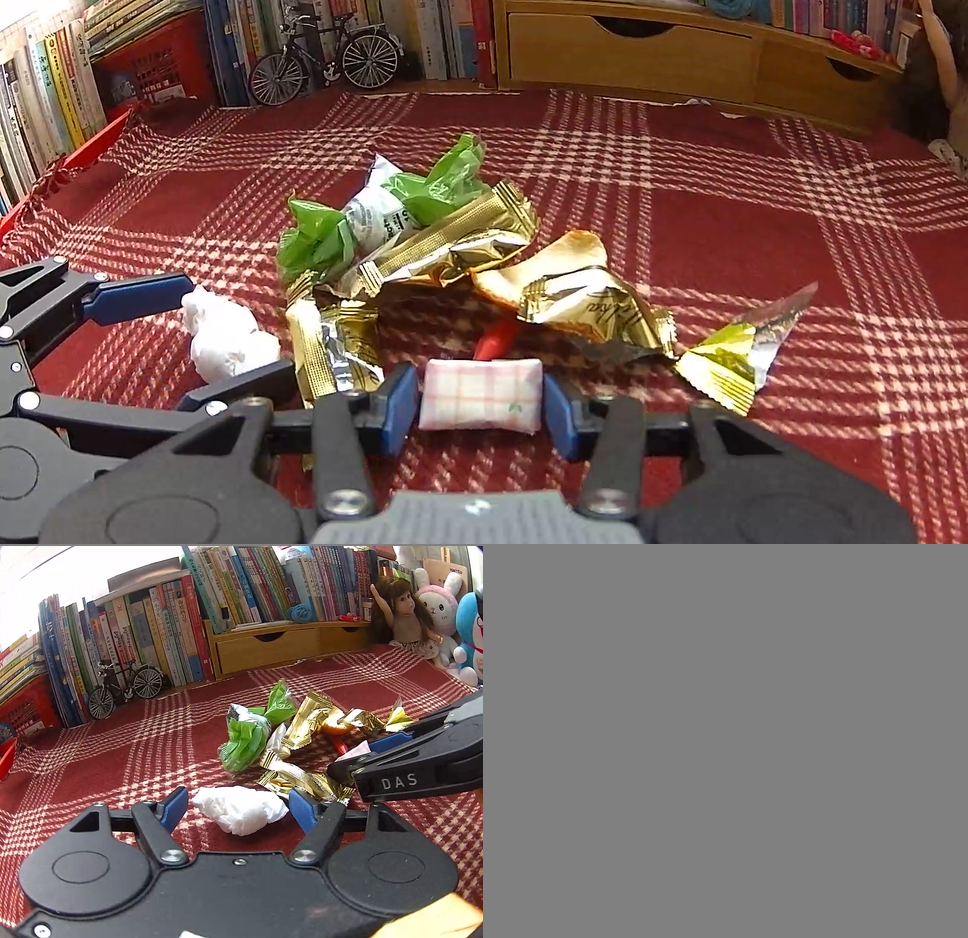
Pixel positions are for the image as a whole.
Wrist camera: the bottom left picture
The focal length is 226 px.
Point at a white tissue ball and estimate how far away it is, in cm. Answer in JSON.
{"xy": [239, 809], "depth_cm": 14.7}
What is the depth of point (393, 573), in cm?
38.8
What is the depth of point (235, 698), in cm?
36.0
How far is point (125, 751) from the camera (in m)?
0.271
